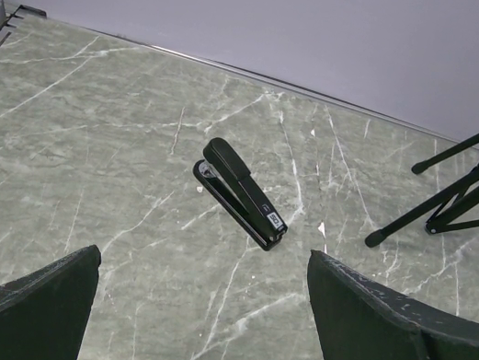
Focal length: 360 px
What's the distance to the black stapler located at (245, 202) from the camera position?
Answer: 44.1 centimeters
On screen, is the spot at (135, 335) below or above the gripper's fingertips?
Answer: below
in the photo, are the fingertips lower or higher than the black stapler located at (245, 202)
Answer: lower
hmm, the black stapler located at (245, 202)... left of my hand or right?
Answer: right
